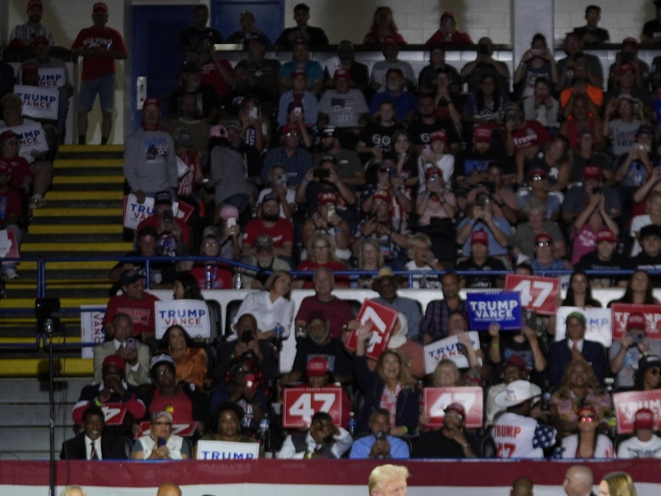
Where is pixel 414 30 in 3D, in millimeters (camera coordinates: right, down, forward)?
(1135, -2932, 26250)

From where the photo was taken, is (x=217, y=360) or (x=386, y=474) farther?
(x=217, y=360)

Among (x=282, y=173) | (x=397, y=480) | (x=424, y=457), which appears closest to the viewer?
(x=397, y=480)

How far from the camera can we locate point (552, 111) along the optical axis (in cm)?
2114

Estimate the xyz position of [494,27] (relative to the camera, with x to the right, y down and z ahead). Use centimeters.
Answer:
(220, -296, 2606)

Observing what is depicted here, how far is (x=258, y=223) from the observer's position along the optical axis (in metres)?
19.8

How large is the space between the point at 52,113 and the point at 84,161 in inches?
32.4

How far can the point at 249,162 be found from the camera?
21.2 m

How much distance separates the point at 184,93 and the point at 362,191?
267cm

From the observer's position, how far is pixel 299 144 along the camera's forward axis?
20972 millimetres

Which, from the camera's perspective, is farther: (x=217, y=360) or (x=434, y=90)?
(x=434, y=90)

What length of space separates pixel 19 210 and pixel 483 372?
246 inches

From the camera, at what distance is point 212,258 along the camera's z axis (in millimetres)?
18924

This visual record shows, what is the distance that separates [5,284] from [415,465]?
7257 mm

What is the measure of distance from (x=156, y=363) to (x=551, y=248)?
13.4 ft

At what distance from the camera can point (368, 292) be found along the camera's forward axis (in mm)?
18618

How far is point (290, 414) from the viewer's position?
1672 centimetres

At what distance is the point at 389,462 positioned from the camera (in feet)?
48.9

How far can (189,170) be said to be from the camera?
20.7 metres

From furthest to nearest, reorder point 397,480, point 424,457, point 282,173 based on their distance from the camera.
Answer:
1. point 282,173
2. point 424,457
3. point 397,480

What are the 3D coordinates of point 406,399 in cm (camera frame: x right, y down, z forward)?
(65, 129, 1663)

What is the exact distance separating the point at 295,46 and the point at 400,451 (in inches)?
316
